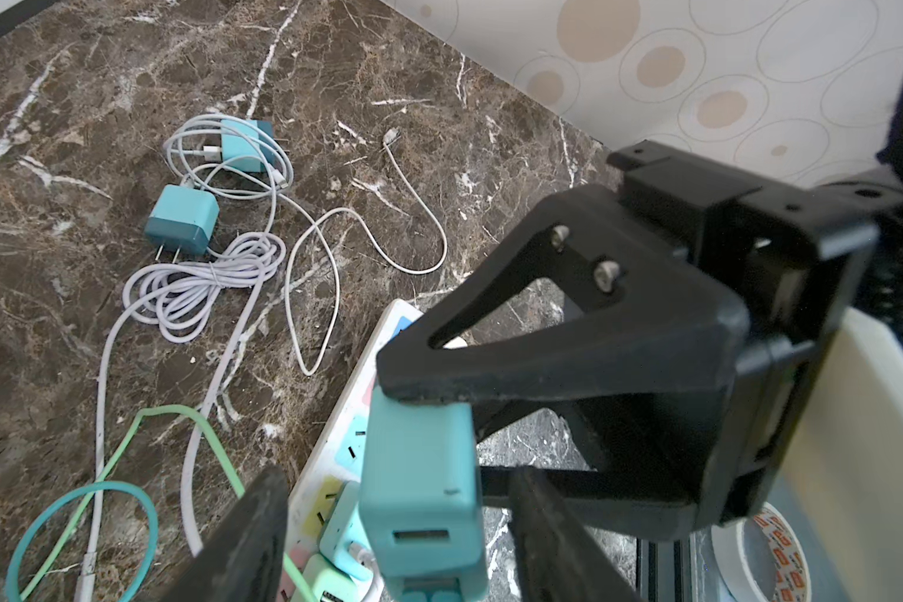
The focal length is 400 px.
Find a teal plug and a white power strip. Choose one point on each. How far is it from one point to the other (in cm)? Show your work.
Teal plug: at (187, 210), depth: about 31.2 cm
White power strip: at (332, 468), depth: about 27.6 cm
Gap across the image: about 21.1 cm
Depth gap = 31.2 - 27.6 = 3.6 cm
Distance = sqrt(gap across the image^2 + depth gap^2) = sqrt(21.1^2 + 3.6^2) = 21.4 cm
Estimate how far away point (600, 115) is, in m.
0.645
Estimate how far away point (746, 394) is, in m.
0.091
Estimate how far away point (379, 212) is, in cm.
41.2
